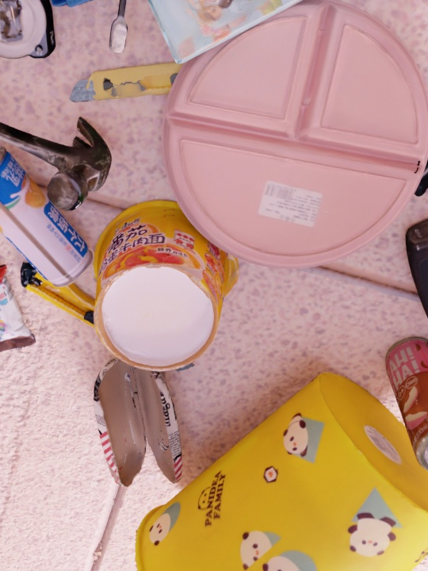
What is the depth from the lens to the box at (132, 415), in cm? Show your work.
Edges: (110, 360), (130, 485)
Physical size across the line of sight: about 13.3 cm
Size in the image = sqrt((130 - 110)^2 + (485 - 360)^2) = 127 px
Focal length: about 730 px
Distance from the camera = focal length * physical size / size in the image = 730 * 13.3 / 127 = 76.4 cm
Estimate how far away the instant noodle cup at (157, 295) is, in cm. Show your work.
Edges: (163, 199), (163, 370)
Physical size across the line of sight: about 15.8 cm
Size in the image = 370 - 199 = 171 px
Distance from the camera = focal length * physical size / size in the image = 730 * 15.8 / 171 = 67.5 cm
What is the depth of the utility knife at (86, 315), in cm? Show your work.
Edges: (20, 271), (182, 370)
Physical size across the line of sight: about 19.4 cm
Size in the image = sqrt((182 - 20)^2 + (370 - 271)^2) = 190 px
Distance from the camera = focal length * physical size / size in the image = 730 * 19.4 / 190 = 74.5 cm
